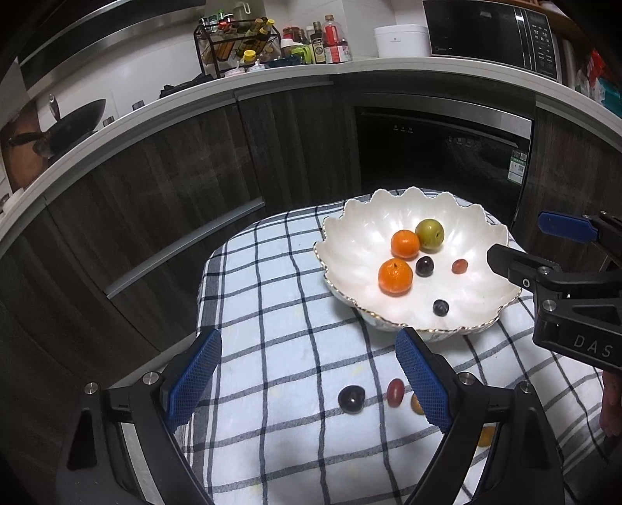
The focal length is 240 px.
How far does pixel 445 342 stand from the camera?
0.236 metres

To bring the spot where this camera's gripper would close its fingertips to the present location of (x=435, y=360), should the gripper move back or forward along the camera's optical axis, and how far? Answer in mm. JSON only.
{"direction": "back", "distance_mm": 51}

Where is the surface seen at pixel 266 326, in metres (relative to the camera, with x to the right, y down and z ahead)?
(-0.054, 0.080, 0.296)

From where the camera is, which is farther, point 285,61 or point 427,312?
point 285,61

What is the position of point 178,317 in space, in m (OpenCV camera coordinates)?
(-0.443, 0.181, 0.718)

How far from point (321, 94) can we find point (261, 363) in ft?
2.583

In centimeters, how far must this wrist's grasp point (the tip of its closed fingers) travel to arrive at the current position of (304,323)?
16.8

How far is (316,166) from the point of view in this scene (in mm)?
788

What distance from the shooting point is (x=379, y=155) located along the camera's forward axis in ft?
2.443

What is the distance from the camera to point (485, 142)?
0.417 m

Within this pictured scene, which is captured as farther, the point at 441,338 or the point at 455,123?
the point at 455,123

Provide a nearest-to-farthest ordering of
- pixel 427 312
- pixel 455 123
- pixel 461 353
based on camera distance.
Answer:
pixel 461 353 < pixel 427 312 < pixel 455 123

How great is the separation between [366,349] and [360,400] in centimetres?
7.0

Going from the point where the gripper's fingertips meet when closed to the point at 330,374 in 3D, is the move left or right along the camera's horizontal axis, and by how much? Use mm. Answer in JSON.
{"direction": "right", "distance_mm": 24}

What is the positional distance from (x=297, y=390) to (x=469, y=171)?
658 millimetres

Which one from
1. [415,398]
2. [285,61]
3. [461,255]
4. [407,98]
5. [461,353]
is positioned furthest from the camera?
[285,61]

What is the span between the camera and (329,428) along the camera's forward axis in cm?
19.2

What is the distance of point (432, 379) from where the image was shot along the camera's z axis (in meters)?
0.071

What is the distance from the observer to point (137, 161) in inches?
17.10

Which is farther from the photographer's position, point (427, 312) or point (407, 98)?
point (407, 98)

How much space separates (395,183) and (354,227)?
0.514 metres

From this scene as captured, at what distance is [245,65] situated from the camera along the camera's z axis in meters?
0.704

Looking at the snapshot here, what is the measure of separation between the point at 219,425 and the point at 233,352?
9.5 cm

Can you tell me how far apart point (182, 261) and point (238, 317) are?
0.442m

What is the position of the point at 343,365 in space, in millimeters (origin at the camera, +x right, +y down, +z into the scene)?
(38, 110, 244)

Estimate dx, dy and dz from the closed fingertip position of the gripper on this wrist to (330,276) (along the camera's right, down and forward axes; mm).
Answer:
(25, -22, 138)

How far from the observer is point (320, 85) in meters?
0.623
